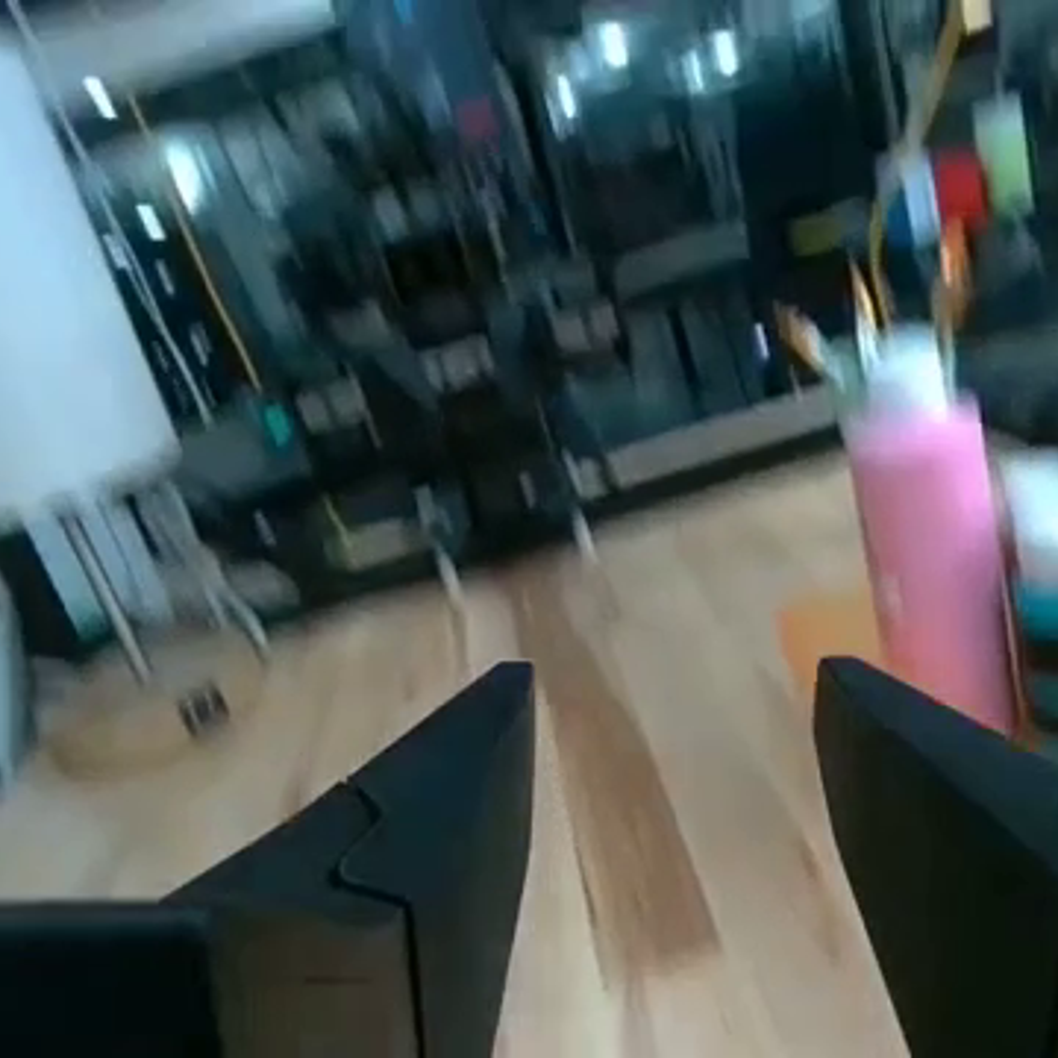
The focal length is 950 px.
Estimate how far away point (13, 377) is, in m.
0.523
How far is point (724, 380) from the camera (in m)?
3.812
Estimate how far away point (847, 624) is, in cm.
40.6
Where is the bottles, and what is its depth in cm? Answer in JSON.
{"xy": [930, 559], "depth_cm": 35.6}
